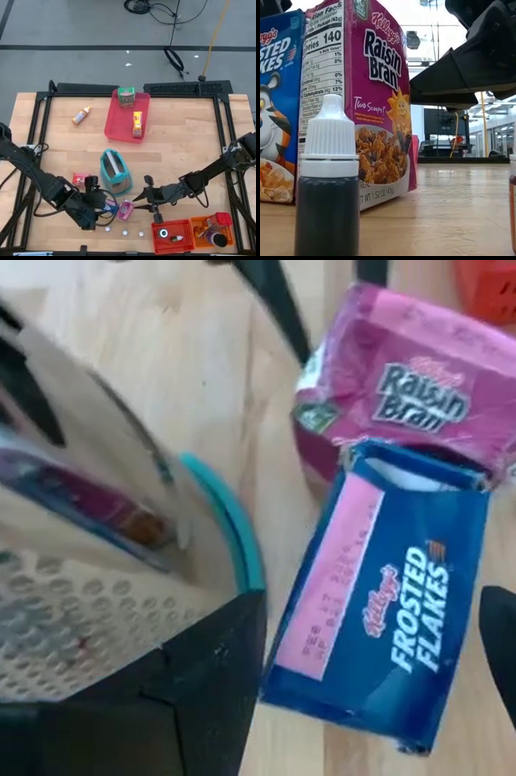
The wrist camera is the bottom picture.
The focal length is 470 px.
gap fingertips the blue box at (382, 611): 4 mm
